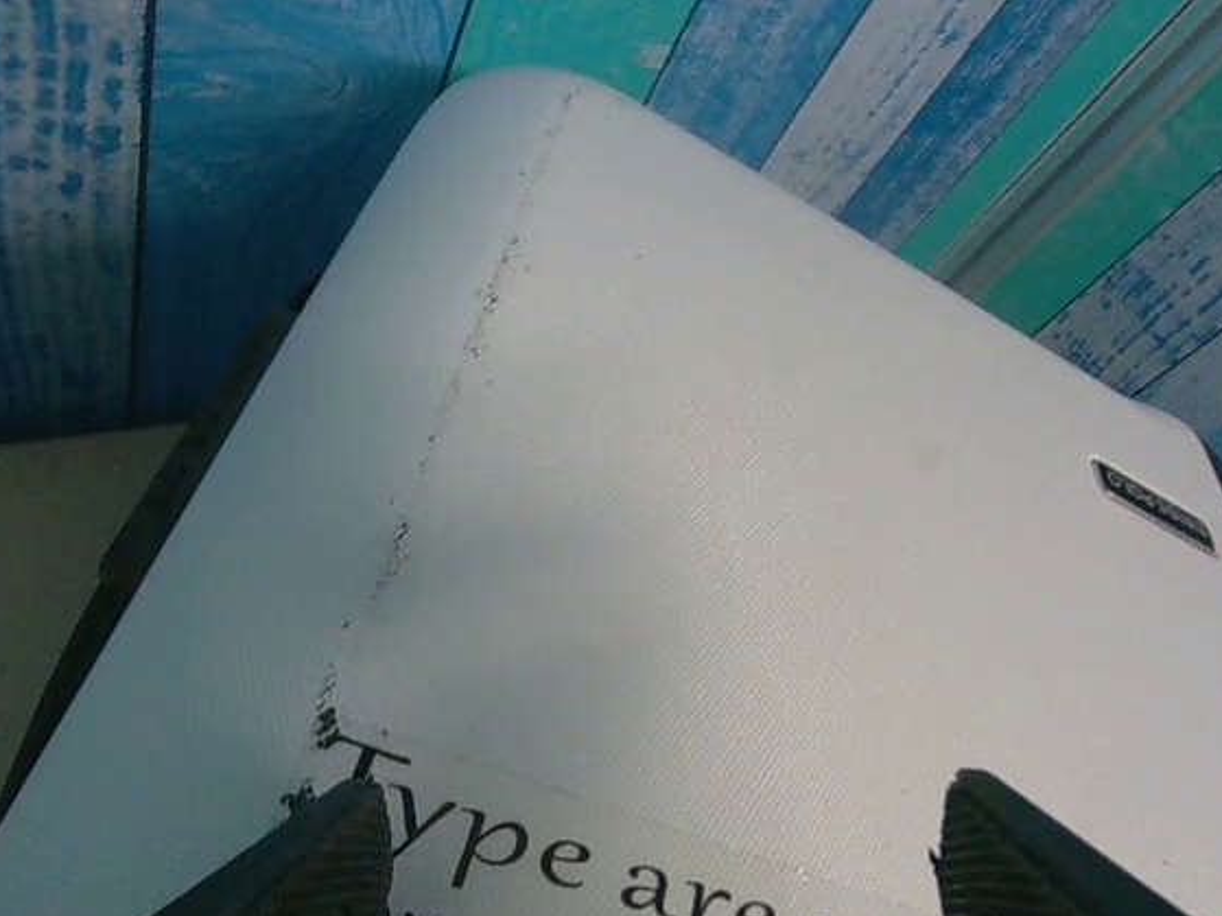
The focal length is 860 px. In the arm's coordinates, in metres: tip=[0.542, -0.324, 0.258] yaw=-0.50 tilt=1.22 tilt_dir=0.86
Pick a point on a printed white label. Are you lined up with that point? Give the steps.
Printed white label: pixel (678, 906)
Going straight down, the gripper lands at: (530, 909)
Offset right in the image ≈ 0.024 m
Offset up in the image ≈ 0.003 m
Image right, in the arm's axes = (cos(yaw), sin(yaw)) = (cos(-0.50), sin(-0.50)) = (0.878, -0.479)
Image up, in the arm's axes = (-sin(yaw), cos(yaw)) = (0.479, 0.878)
Move = offset right × image right + offset up × image up = 0.024 × (0.878, -0.479) + 0.003 × (0.479, 0.878) = (0.023, -0.009) m
Goal = tip + move = (0.542, -0.324) + (0.023, -0.009) = (0.565, -0.333) m
Distance to move = √(0.023² + (-0.009)²) = 0.025 m
Lined up (within 0.02 m)? 0.025 ≥ 0.02, so no
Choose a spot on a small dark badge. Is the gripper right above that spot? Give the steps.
Small dark badge: pixel (1155, 506)
Going straight down, the gripper lands at: (530, 909)
Offset right in the image ≈ 0.198 m
Offset up in the image ≈ 0.145 m
Image right, in the arm's axes = (cos(yaw), sin(yaw)) = (cos(-0.50), sin(-0.50)) = (0.878, -0.479)
Image up, in the arm's axes = (-sin(yaw), cos(yaw)) = (0.479, 0.878)
Move = offset right × image right + offset up × image up = 0.198 × (0.878, -0.479) + 0.145 × (0.479, 0.878) = (0.243, 0.032) m
Goal = tip + move = (0.542, -0.324) + (0.243, 0.032) = (0.785, -0.292) m
Distance to move = √(0.243² + 0.032²) = 0.245 m
Lined up (within 0.02 m)? 0.245 ≥ 0.02, so no
